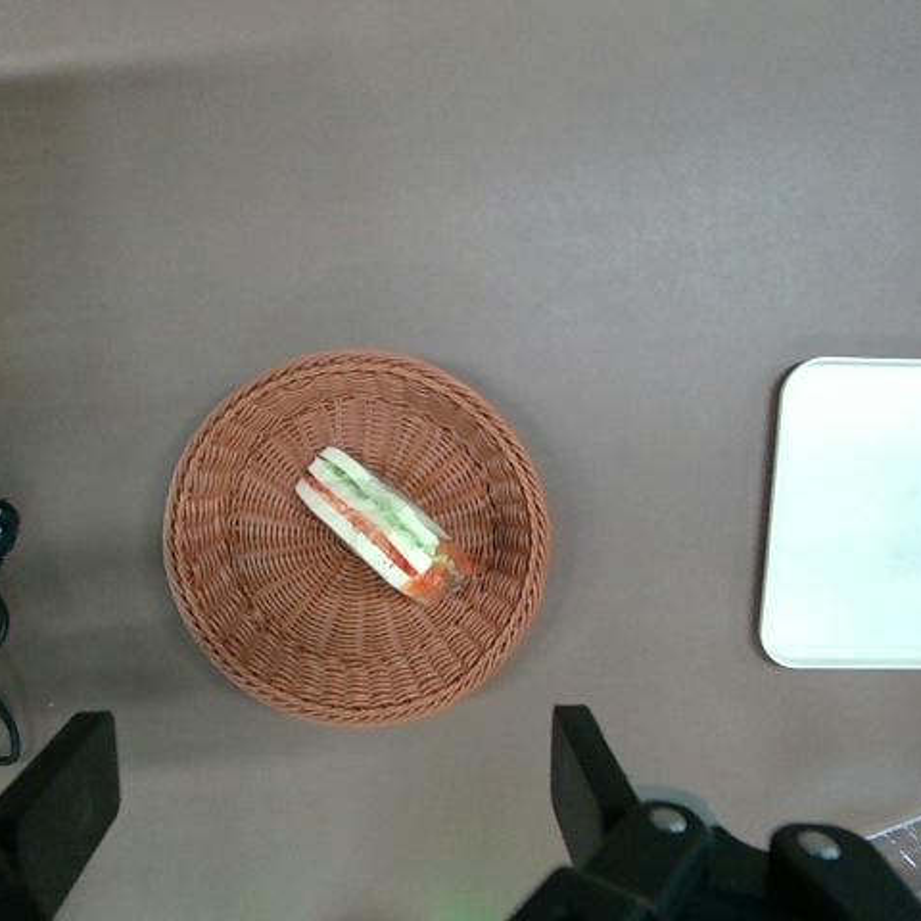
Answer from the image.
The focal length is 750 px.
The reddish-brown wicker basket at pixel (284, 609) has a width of 292 mm.
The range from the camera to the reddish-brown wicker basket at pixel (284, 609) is 614 mm.
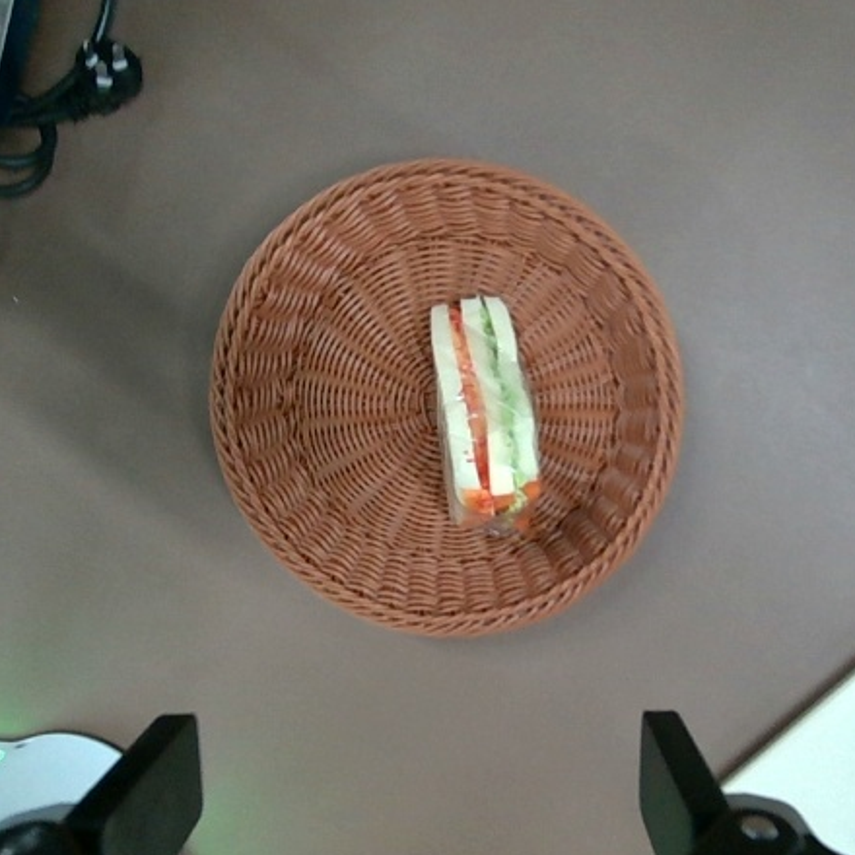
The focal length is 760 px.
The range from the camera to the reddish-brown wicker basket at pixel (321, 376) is 501 mm.
